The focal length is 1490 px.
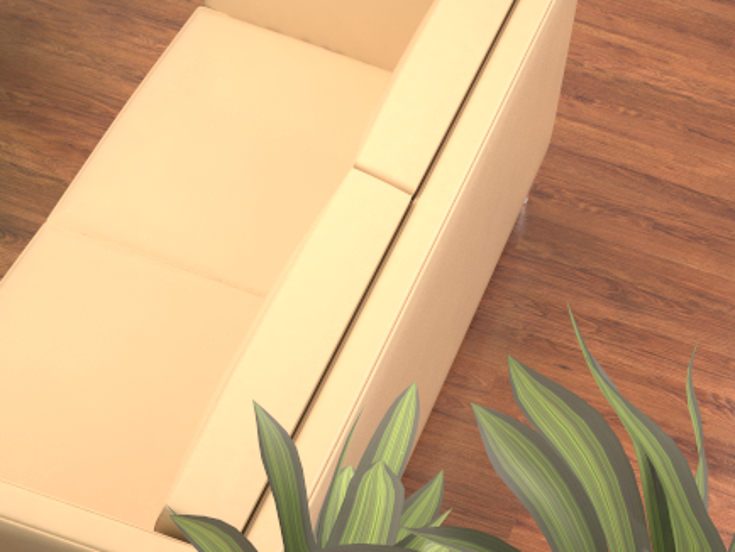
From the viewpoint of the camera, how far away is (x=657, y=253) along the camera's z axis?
3.82 m

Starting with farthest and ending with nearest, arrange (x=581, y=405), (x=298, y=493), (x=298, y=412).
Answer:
(x=298, y=412)
(x=298, y=493)
(x=581, y=405)

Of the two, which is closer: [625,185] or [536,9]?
[536,9]

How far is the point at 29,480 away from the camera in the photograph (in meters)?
2.78

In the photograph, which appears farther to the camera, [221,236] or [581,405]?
[221,236]

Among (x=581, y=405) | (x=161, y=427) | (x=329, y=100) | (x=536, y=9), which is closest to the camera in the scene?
(x=581, y=405)

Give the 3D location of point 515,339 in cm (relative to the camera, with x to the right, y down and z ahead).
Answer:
(36, 15, 361)

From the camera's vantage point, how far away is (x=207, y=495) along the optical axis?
2.29 meters

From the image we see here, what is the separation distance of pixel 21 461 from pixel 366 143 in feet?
2.82

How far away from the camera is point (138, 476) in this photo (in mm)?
2807

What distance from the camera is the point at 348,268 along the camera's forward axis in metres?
2.62

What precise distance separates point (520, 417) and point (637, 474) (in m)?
0.30

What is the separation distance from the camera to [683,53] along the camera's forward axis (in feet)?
14.2

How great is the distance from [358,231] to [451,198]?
21cm

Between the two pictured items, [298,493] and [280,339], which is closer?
[298,493]

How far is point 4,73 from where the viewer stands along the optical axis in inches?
162

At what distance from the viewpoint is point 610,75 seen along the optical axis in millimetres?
4261

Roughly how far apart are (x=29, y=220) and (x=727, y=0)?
2.13 meters

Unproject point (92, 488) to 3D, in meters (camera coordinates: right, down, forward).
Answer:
(-0.50, 0.39, 2.78)

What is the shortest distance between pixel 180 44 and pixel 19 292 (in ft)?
2.64

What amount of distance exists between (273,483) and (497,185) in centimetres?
162

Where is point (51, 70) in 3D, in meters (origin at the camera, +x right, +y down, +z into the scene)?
(-0.81, -0.52, 4.13)

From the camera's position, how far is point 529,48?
309 centimetres
